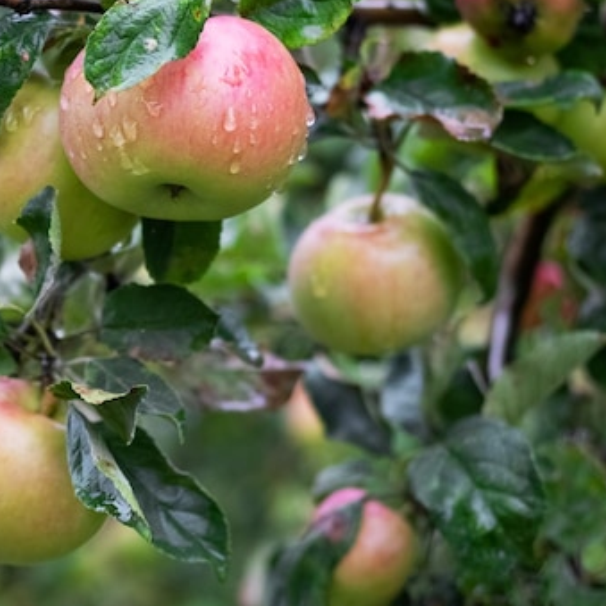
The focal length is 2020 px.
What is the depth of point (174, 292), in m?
0.62
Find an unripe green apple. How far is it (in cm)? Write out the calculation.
Pixel: (192, 127)
Opposite edges: (72, 163), (306, 95)
Span in the image = √((306 - 72)² + (163 - 95)²) = 244 px
True span ≈ 6.7 cm
Distance = focal length · true span / span in the image = 2020 · 6.7 / 244 = 55.5 cm
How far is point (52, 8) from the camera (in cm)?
58.8
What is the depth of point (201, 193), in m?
0.57
